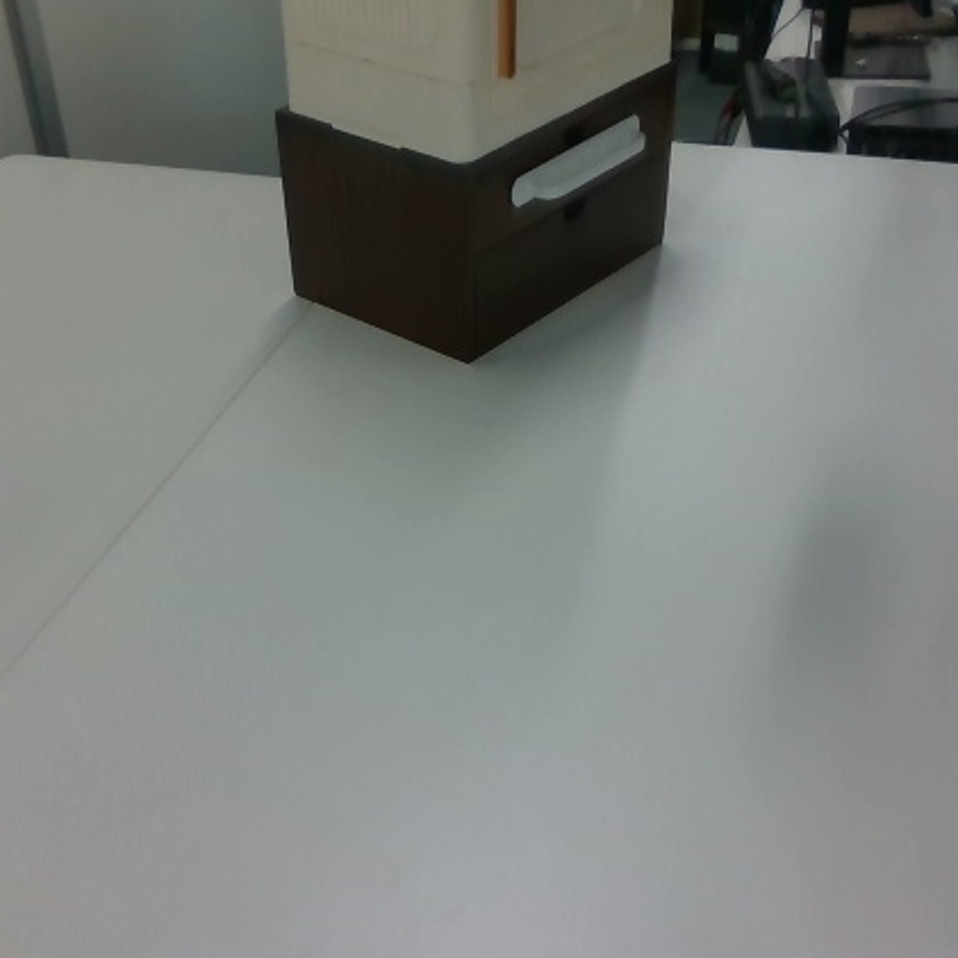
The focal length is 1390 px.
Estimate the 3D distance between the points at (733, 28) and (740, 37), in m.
0.029
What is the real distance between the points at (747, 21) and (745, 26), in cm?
1.5
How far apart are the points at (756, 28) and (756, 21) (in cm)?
0.5
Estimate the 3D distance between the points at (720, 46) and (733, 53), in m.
0.011
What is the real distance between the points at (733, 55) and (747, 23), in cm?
2.3
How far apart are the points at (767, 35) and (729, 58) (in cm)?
9.6
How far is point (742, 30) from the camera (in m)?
0.970
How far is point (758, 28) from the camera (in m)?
1.067
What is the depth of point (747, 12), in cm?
97.9
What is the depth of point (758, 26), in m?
1.066
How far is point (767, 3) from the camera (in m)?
1.056
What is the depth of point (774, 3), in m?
1.054
